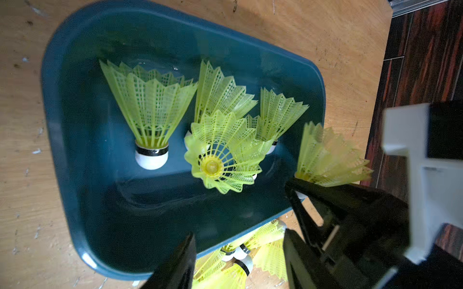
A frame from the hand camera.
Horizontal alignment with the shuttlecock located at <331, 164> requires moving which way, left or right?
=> right
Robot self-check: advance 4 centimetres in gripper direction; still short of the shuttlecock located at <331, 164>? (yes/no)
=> yes
